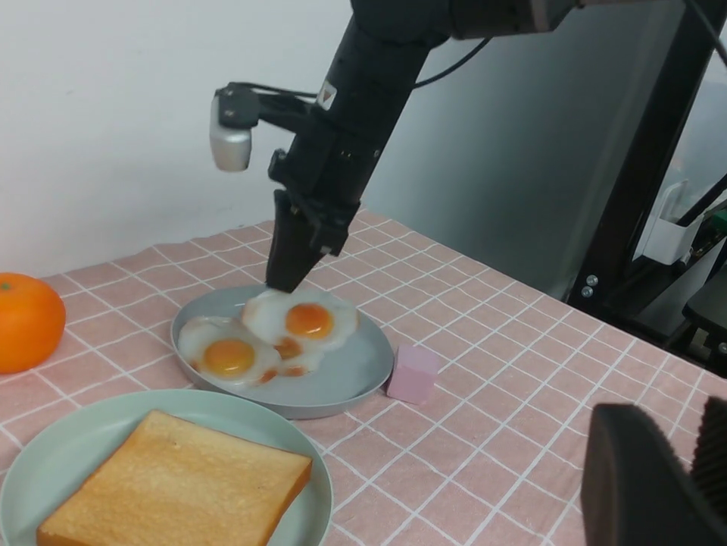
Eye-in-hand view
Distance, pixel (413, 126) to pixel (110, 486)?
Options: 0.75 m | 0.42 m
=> 0.75 m
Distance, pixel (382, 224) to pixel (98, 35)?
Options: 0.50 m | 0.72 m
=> 0.50 m
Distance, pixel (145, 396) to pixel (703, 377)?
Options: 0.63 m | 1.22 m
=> 0.63 m
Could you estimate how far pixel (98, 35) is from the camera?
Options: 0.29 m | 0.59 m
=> 0.59 m
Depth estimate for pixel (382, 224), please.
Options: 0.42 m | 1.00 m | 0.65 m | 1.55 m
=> 1.00 m
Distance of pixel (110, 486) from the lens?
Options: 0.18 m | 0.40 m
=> 0.40 m
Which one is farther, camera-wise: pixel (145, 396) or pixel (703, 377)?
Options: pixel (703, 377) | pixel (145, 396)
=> pixel (703, 377)
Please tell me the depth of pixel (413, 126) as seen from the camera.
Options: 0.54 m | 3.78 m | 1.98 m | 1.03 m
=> 1.03 m
